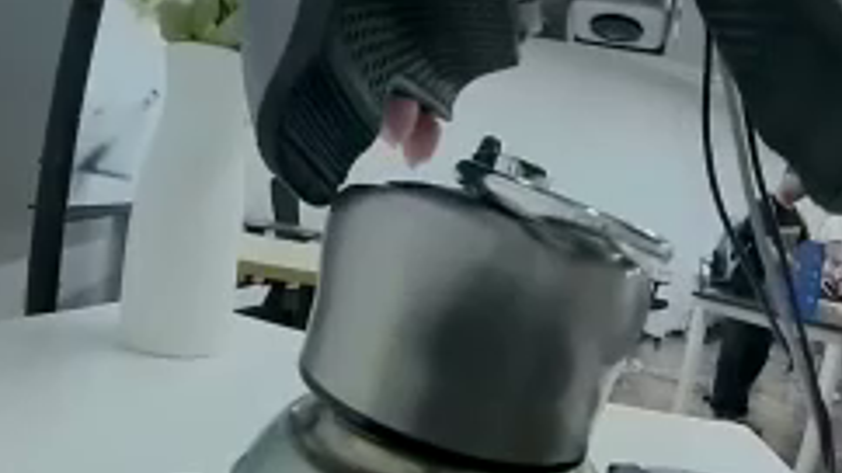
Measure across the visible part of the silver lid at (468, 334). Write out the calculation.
Physical size ≈ 3.9 cm
Edge pixels: (437, 453), (504, 204)
Size in pixels = √((504 - 437)² + (453 - 204)²) = 258 px
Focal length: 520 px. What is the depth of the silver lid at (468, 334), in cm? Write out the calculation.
Distance from the camera = focal length × physical size / size in pixels = 520 × 3.9 / 258 = 7.9 cm
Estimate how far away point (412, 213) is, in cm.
7.7
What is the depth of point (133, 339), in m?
0.382
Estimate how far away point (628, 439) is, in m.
0.362
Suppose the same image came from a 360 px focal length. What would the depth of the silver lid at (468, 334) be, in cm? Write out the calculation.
Distance from the camera = focal length × physical size / size in pixels = 360 × 3.9 / 258 = 5.4 cm
